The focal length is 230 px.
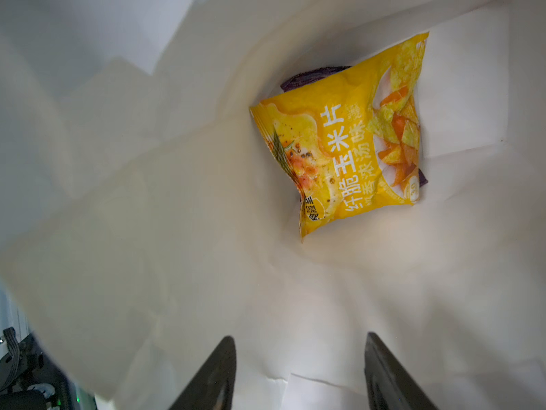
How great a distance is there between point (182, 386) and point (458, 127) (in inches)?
11.28

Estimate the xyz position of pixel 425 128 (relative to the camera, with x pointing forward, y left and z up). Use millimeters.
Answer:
(202, -141, 66)

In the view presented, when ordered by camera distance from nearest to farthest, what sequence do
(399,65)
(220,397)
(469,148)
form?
(220,397) → (399,65) → (469,148)

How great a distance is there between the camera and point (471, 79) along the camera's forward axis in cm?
18.5

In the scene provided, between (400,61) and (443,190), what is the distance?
0.108 metres

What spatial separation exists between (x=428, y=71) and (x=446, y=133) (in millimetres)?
54

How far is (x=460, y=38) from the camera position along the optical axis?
17.7cm

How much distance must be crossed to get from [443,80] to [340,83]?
96 millimetres

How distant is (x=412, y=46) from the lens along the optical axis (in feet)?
0.569

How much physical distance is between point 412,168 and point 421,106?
57 mm

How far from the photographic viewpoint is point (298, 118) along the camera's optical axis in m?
0.190

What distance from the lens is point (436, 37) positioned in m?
0.180

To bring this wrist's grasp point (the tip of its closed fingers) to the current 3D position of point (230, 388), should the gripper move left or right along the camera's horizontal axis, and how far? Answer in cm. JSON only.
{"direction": "left", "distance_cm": 2.4}

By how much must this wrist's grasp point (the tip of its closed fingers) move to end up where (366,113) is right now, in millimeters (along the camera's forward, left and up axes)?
(89, -67, 123)

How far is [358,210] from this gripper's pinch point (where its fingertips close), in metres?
0.139

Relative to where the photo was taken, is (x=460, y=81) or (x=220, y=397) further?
(x=460, y=81)

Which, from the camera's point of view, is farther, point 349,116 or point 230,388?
point 349,116

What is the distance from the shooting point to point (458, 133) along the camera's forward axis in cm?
19.7

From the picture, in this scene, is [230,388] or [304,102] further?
[304,102]

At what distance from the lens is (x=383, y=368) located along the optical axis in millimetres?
68

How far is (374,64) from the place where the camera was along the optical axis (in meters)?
0.175

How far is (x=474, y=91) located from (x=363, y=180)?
4.75 inches

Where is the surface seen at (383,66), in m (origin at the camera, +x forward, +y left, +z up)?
(0.176, -0.086, 0.101)

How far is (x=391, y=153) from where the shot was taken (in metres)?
0.185

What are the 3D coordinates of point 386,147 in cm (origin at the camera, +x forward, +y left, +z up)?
(18.4, -9.4, 4.4)

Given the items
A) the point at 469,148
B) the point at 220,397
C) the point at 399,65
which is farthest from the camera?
the point at 469,148
